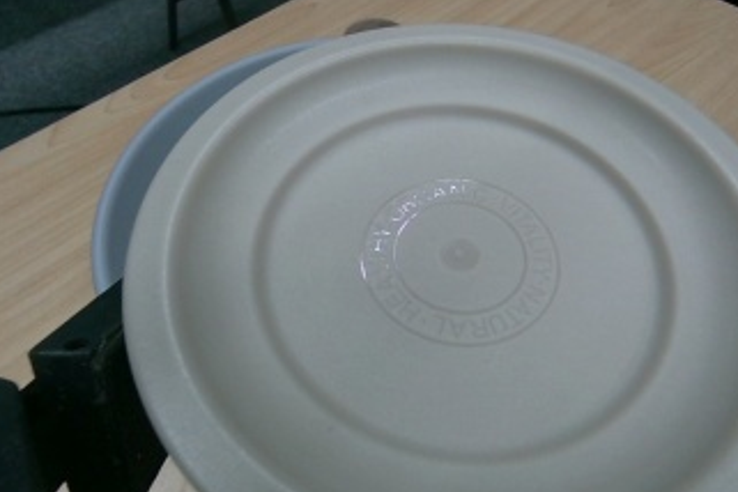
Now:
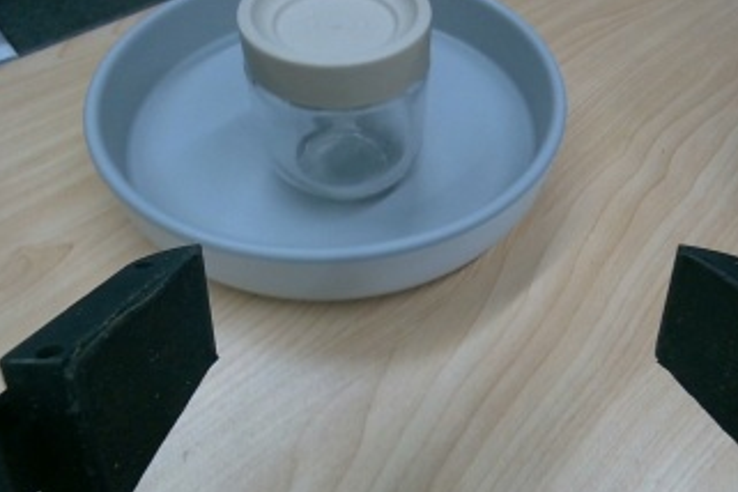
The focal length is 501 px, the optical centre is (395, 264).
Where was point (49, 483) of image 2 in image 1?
on the gripper
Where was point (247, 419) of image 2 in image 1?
out of view
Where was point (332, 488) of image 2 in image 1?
out of view
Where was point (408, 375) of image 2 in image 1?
out of view
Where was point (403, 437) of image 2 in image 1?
out of view
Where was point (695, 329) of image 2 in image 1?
on the gripper
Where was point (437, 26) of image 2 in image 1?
hidden
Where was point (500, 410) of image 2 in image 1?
out of view
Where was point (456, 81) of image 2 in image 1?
hidden
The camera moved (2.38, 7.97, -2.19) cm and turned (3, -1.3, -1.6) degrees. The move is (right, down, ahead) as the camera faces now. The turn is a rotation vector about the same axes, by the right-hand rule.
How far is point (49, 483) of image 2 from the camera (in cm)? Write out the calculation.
Match in image 1: it moves with the camera, so can't triangulate
Depth ~ 6.6 cm
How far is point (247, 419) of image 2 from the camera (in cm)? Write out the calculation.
Match in image 1: out of view, so can't triangulate
Depth ~ 20.7 cm
